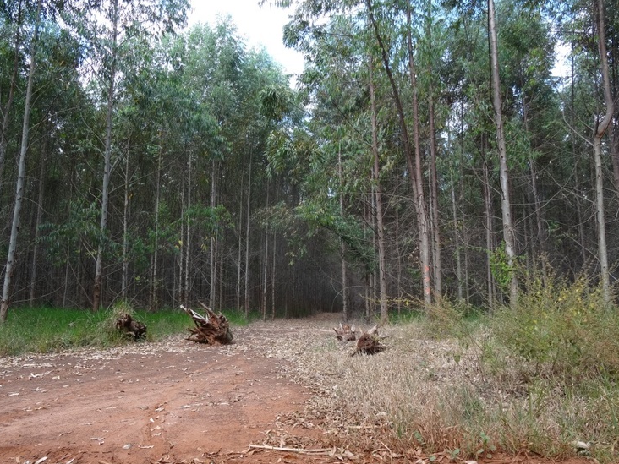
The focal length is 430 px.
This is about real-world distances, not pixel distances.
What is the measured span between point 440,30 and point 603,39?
3.17m

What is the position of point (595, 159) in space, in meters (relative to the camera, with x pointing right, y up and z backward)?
(5.77, 1.47, -8.74)

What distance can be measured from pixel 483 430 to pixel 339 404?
1.29 m

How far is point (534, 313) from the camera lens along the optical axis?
406 centimetres

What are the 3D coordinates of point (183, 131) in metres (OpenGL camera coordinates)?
(-4.01, 3.19, -13.50)

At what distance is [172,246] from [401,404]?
39.5 ft

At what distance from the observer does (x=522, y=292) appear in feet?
15.7

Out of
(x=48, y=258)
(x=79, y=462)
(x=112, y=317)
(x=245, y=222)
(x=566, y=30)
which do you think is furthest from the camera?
(x=245, y=222)

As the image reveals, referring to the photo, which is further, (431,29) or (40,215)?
(40,215)

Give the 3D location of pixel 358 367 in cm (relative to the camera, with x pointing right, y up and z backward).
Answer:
(57, -160, -508)

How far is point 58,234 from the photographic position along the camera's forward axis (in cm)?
1121

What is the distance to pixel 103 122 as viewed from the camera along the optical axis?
12996 millimetres

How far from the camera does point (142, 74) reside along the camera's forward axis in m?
11.4

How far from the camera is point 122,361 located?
21.0ft

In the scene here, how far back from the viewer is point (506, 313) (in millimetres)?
4508

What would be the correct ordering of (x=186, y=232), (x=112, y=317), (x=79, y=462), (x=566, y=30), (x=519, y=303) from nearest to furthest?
(x=79, y=462) < (x=519, y=303) < (x=112, y=317) < (x=566, y=30) < (x=186, y=232)

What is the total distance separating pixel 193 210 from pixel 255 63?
25.4ft

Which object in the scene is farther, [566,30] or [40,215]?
[40,215]

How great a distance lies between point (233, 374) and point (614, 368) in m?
4.02

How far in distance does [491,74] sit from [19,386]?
8845 mm

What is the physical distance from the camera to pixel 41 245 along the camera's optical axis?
1572cm

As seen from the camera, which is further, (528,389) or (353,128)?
(353,128)

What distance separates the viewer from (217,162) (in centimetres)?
1694
